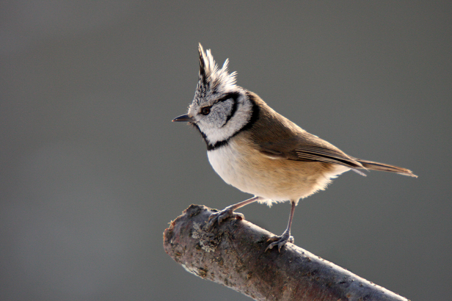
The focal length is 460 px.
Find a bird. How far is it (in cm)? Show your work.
Pixel: (262, 147)
Edge pixels: (194, 97), (415, 175)
Apparent size = √((415 - 194)² + (175 - 97)²) = 234 px
Physical size ≈ 10.5 cm
Depth = focal length · physical size / apparent size = 460 · 10.5 / 234 = 20.6 cm
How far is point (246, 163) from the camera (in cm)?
19.4
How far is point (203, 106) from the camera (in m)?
0.210
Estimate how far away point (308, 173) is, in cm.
20.3
